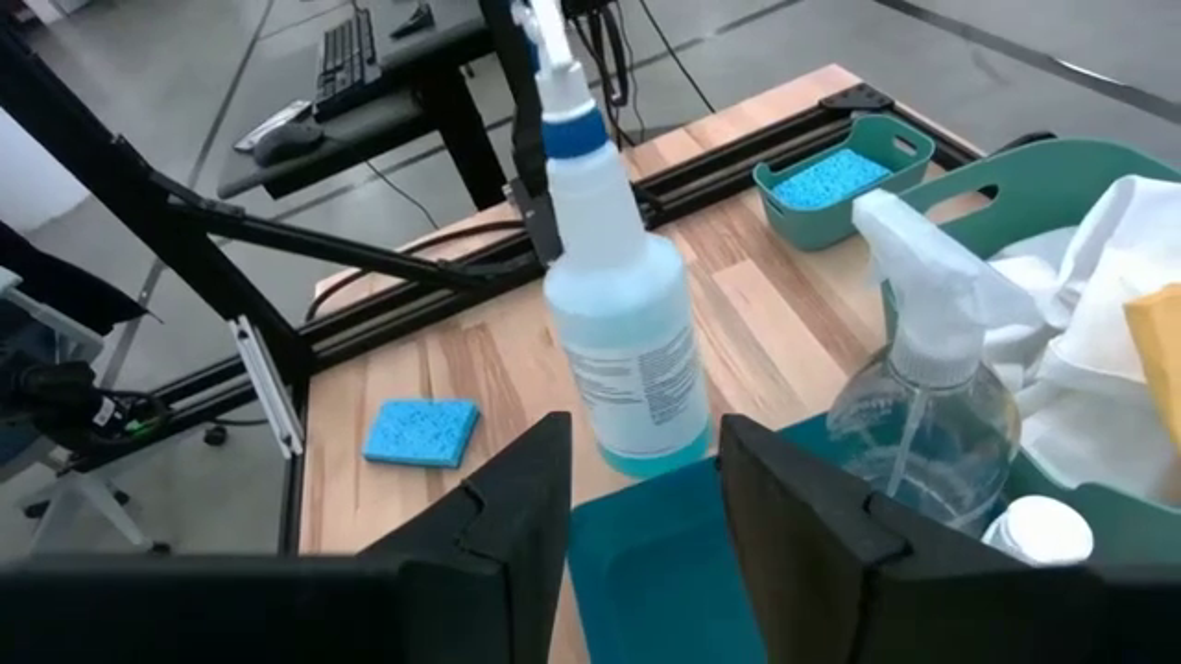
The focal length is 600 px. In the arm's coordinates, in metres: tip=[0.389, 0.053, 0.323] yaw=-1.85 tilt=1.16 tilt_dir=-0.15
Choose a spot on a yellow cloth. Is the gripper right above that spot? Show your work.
Yellow cloth: pixel (1154, 310)
Spot straight below the gripper: below the image
Gap right in the image ≈ 0.240 m
Gap up in the image ≈ 0.169 m
Image right, in the arm's axes = (cos(yaw), sin(yaw)) = (cos(-1.85), sin(-1.85)) = (-0.276, -0.961)
Image up, in the arm's axes = (-sin(yaw), cos(yaw)) = (0.961, -0.276)
Move = gap right × image right + gap up × image up = 0.240 × (-0.276, -0.961) + 0.169 × (0.961, -0.276) = (0.096, -0.277) m
Target = tip + move = (0.389, 0.053) + (0.096, -0.277) = (0.485, -0.224) m
Distance to move = √(0.096² + (-0.277)²) = 0.293 m
Lined up (within 0.02 m)? 0.293 ≥ 0.02, so no
